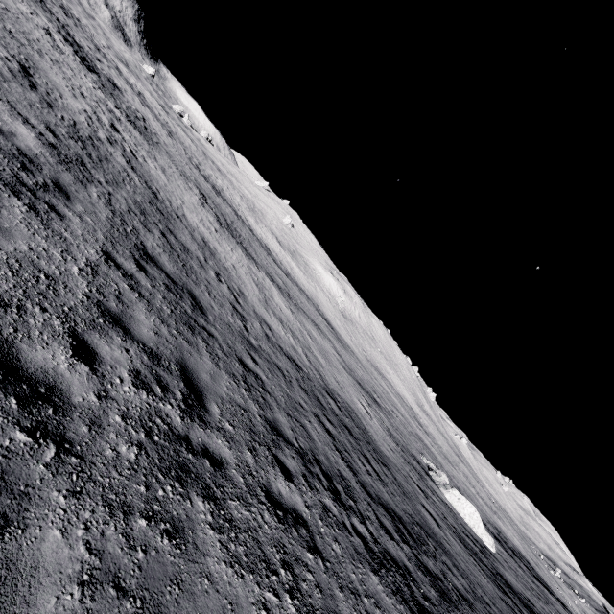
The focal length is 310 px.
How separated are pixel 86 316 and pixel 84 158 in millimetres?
8363

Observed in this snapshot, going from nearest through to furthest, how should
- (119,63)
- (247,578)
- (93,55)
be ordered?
(247,578) < (93,55) < (119,63)

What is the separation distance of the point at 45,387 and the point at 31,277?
194 cm

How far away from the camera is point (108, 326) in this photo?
4.84 metres

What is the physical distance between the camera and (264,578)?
3.59 m

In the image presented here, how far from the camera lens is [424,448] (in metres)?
35.4

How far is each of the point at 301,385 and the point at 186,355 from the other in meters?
6.81

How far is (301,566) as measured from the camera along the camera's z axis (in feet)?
14.0

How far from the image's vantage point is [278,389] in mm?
9375

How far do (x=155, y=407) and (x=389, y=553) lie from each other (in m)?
6.47

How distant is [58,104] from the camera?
38.0 ft

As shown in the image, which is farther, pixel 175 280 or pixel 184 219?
pixel 184 219

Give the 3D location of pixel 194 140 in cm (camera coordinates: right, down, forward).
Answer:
(-2433, -3592, 6625)

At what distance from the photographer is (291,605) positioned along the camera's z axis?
11.8 ft

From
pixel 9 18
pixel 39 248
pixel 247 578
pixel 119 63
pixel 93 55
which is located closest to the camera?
pixel 247 578

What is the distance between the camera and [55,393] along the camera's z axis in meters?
3.24

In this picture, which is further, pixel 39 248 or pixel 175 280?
pixel 175 280

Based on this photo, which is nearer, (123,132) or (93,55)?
(123,132)

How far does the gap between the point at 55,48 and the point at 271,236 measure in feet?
129

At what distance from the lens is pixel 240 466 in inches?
195

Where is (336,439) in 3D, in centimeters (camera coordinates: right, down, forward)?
(100, 452, 1045)

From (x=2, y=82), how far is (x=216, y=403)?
36.8 feet

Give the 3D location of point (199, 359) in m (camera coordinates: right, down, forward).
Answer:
(-2.30, 1.11, 6.54)
